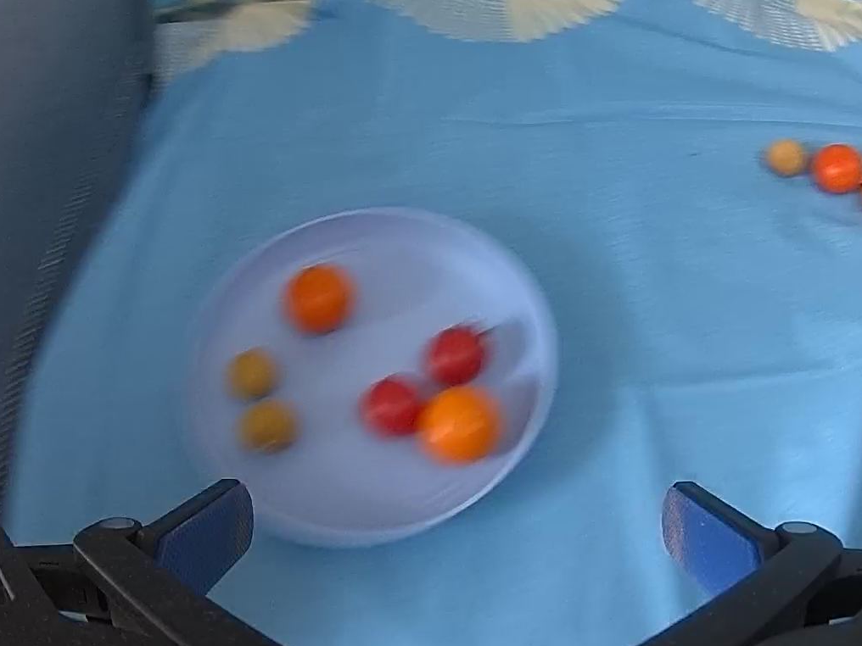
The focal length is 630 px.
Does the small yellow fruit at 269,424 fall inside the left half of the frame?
yes

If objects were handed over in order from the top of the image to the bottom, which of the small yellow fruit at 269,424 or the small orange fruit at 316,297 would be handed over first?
the small orange fruit

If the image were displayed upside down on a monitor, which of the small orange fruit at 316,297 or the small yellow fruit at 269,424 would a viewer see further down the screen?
the small orange fruit

